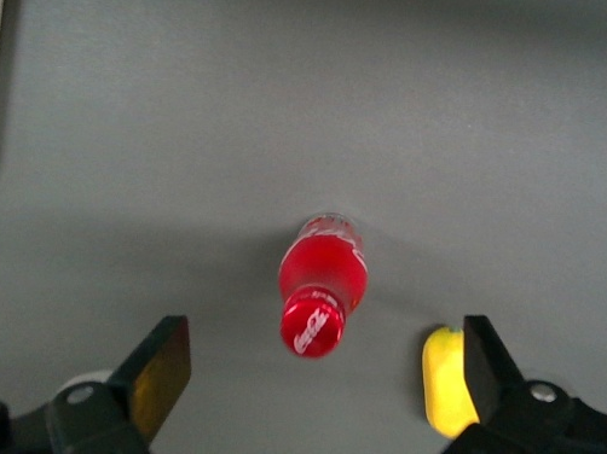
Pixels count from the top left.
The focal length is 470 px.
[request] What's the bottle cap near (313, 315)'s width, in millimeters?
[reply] 26 mm
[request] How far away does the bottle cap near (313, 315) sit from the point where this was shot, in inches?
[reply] 7.9 in
